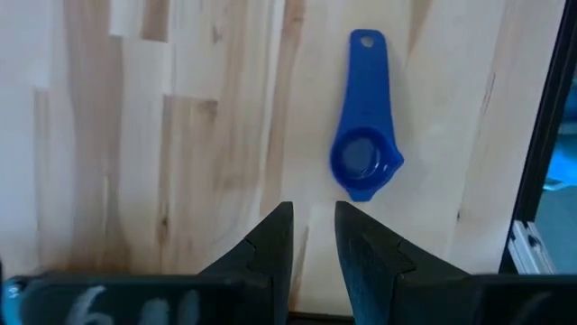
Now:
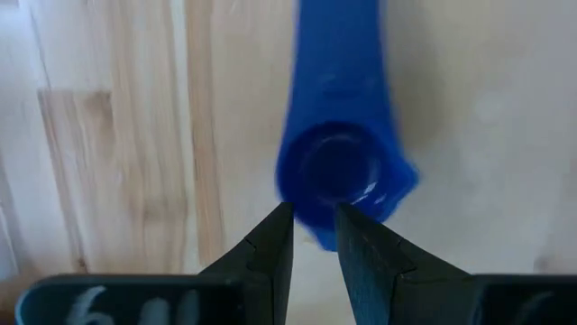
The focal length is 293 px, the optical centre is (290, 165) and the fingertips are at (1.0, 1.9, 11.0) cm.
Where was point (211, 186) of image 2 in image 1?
[277, 165]
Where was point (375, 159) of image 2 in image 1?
[378, 151]
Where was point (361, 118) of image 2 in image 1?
[377, 125]
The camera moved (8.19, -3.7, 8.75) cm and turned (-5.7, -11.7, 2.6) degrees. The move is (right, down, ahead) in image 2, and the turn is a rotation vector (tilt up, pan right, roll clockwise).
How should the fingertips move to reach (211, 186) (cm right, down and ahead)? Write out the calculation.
Same point in image 1: (277, 165)
Lens distortion: small
Corrected for the turn = (277, 165) rotated by (5.7, 11.7, -2.6) degrees = (337, 135)
Shift in x = 337 - 211 = 126 px
Pixels from centre = 337 - 290 = 47 px
Depth = (focal length * move right - pixels from centre * move ahead) / shift = (293 * 8.19 - 47 * 8.75) / 126 = (2399.67 - 411.25) / 126 = 1988.42 / 126 = 15.8 cm
Right of the camera = (x - centre x) * depth / focal length = (211 - 290) * 15.8 / 293 = -4.3 cm
Down from the camera = (y - centre y) * depth / focal length = (186 - 165) * 15.8 / 293 = 1.1 cm
From the fingertips = (right, down, depth) - fingertips = (-4.3, 1.1, 15.8) - (1.0, 1.9, 11.0) = (-5.3, -0.8, 4.8) cm
Between the fingers? no
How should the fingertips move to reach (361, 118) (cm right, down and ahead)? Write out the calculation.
Same point in image 1: (377, 125)
Lens distortion: small
Corrected for the turn = (377, 125) rotated by (5.7, 11.7, -2.6) degrees = (447, 84)
Shift in x = 447 - 361 = 86 px
Pixels from centre = 447 - 290 = 157 px
Depth = (focal length * move right - pixels from centre * move ahead) / shift = (293 * 8.19 - 157 * 8.75) / 86 = (2399.67 - 1373.75) / 86 = 1025.92 / 86 = 11.9 cm
Right of the camera = (x - centre x) * depth / focal length = (361 - 290) * 11.9 / 293 = 2.9 cm
Down from the camera = (y - centre y) * depth / focal length = (118 - 165) * 11.9 / 293 = -1.9 cm
From the fingertips = (right, down, depth) - fingertips = (2.9, -1.9, 11.9) - (1.0, 1.9, 11.0) = (1.9, -3.8, 0.9) cm
Between the fingers? no
